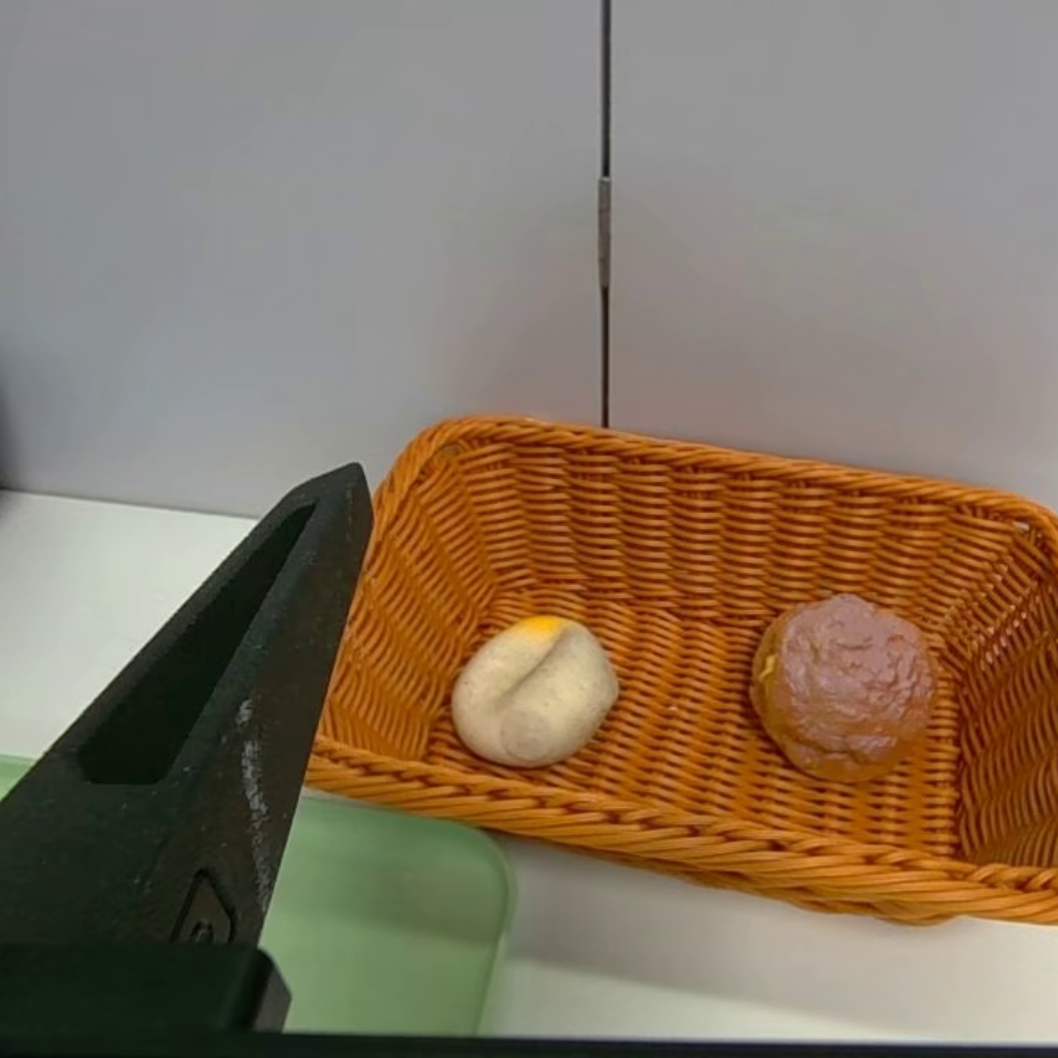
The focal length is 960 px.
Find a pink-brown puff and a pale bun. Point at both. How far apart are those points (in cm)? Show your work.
Pink-brown puff: at (844, 682), depth ≈ 36.7 cm
Pale bun: at (532, 691), depth ≈ 37.9 cm
Difference across the image ≈ 12.1 cm
Depth difference = 37.9 − 36.7 = 1.2 cm
Distance = √(difference across the image² + depth difference²) = √(12.1² + 1.2²) = 12.2 cm
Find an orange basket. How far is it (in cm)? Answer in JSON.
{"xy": [726, 866], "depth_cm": 29.7}
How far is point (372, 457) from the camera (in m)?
0.479
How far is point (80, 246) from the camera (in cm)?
41.7
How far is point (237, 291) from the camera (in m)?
0.423
